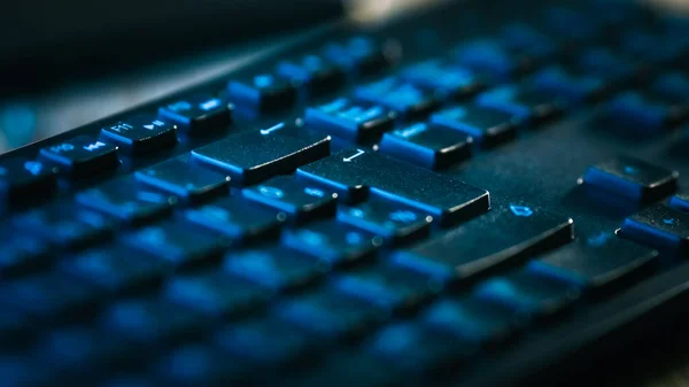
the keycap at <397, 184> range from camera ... 255 mm
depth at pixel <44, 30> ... 331 mm
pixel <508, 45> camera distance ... 332 mm
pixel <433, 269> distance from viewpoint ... 226 mm
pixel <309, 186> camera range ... 250 mm
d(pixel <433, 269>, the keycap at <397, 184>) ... 32 mm
